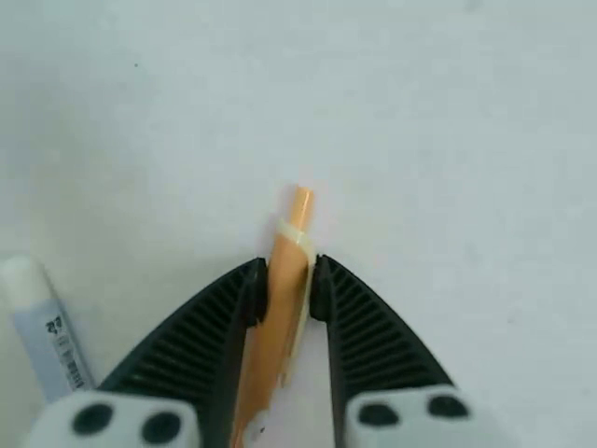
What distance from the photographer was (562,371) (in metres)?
0.14

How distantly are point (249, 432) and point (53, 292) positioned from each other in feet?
0.26

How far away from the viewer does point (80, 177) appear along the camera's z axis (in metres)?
0.14

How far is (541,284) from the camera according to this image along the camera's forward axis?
13.6 centimetres

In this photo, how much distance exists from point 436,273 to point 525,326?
0.03 metres

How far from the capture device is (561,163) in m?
0.13

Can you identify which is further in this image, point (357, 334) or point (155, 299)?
point (155, 299)

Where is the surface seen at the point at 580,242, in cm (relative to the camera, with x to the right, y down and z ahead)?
(8.7, 0.6, 13.5)

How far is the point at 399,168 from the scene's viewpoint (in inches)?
5.19

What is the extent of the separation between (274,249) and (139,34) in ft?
0.26

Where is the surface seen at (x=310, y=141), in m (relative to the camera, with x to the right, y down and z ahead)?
(0.001, -0.026, 0.131)

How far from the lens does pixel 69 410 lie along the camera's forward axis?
0.07 meters

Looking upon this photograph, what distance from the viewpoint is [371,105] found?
0.424ft

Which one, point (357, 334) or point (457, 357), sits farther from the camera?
point (457, 357)

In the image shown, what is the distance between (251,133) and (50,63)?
6.6cm

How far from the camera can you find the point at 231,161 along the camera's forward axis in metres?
0.13

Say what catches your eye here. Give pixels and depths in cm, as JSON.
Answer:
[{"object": "orange pen", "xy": [296, 210], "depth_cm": 13.4}, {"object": "tabletop", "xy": [448, 111], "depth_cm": 12.9}]
